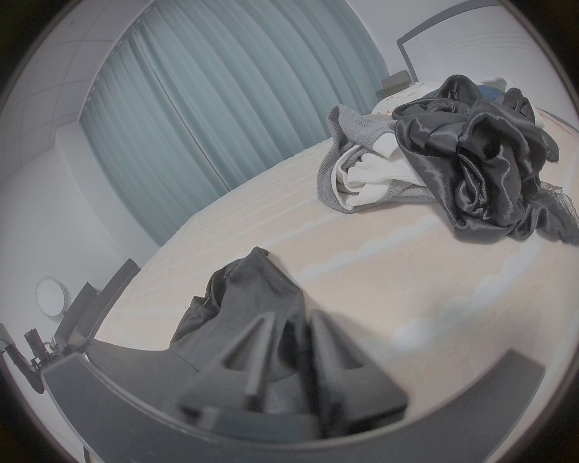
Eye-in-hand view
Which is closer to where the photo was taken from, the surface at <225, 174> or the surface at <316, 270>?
The surface at <316, 270>
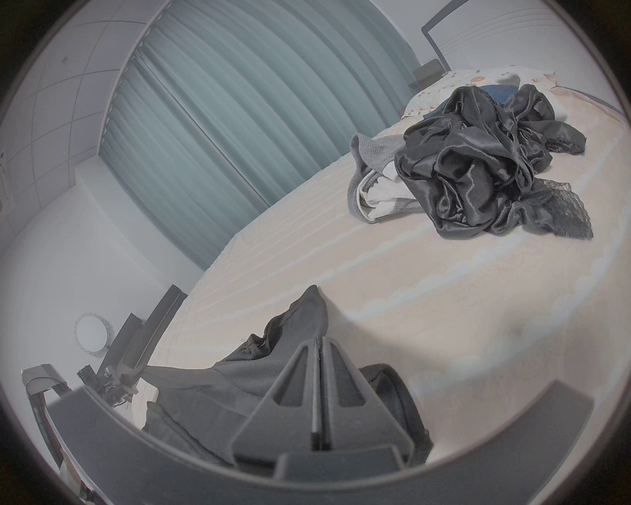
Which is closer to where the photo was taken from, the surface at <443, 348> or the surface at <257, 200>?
The surface at <443, 348>
